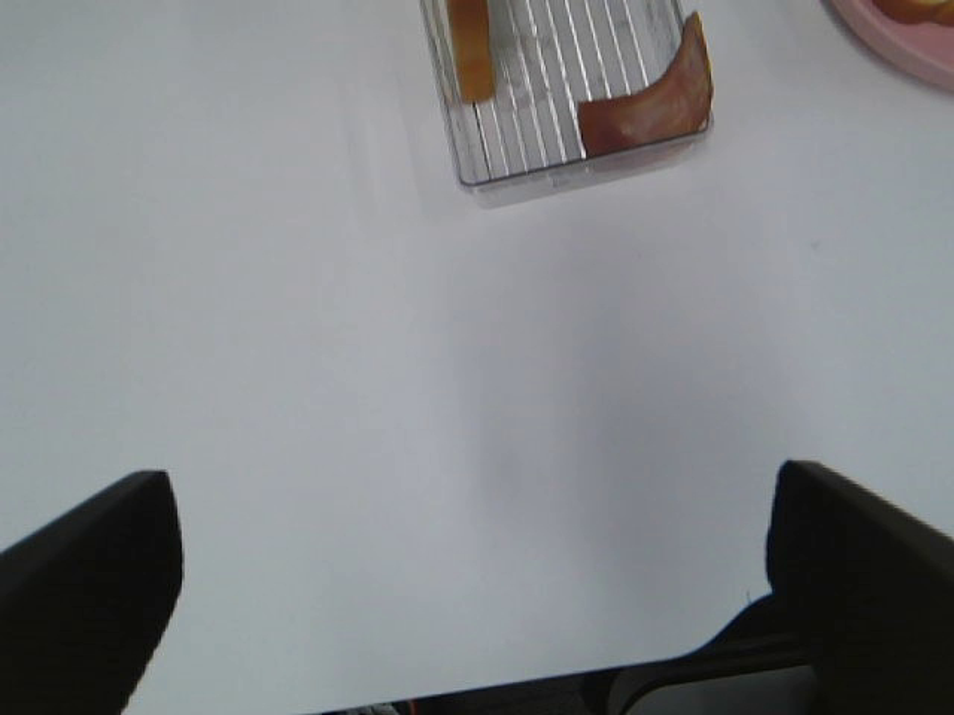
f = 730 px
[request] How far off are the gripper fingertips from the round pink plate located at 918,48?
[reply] 402 millimetres
